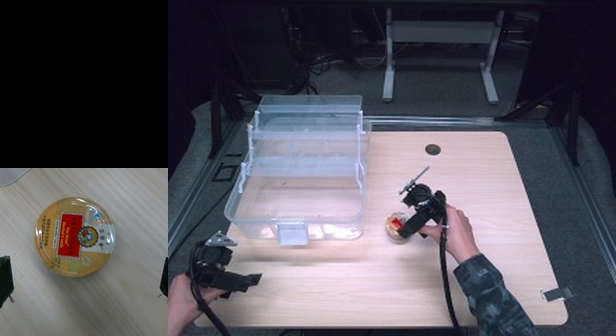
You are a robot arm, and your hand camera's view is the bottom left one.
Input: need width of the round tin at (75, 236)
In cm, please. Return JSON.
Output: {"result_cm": 7.1}
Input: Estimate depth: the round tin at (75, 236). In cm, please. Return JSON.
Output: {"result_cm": 13.5}
